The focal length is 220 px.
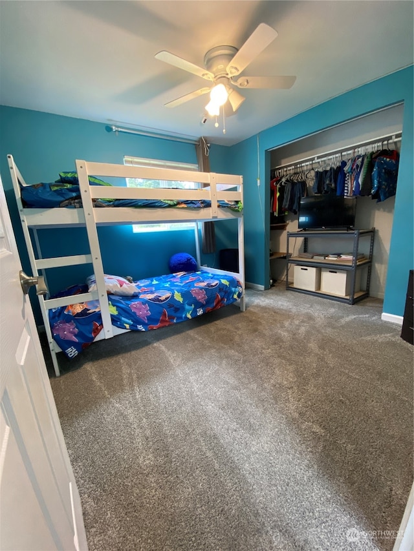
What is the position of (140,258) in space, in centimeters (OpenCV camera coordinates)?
(-99, -26, 326)

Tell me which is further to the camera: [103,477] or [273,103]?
[273,103]

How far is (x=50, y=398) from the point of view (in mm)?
776

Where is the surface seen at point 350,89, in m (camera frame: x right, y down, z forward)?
(1.53, -1.99, 2.33)

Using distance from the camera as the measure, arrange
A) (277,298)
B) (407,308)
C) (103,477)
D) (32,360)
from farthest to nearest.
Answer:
(277,298) → (407,308) → (103,477) → (32,360)

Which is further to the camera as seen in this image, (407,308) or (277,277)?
(277,277)

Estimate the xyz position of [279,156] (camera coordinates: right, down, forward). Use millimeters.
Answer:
(1264, -2068, 3801)

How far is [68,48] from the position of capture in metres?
1.65

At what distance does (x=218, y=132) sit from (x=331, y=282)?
9.10 feet

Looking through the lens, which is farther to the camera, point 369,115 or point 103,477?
point 369,115

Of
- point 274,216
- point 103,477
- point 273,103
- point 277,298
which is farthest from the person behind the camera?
point 274,216

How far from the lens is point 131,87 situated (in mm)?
2141

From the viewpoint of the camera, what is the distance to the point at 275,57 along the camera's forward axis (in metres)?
1.85

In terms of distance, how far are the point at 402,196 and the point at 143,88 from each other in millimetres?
2778

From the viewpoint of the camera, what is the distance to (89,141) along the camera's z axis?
8.99 feet

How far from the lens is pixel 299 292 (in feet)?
11.4

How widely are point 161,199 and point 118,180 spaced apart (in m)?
1.37

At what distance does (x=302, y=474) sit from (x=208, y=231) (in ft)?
10.4

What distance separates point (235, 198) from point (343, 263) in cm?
171

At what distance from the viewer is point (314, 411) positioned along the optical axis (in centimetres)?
131

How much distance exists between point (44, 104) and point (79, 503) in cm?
332

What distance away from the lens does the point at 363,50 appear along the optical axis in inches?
71.0

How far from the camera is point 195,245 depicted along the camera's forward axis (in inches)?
147
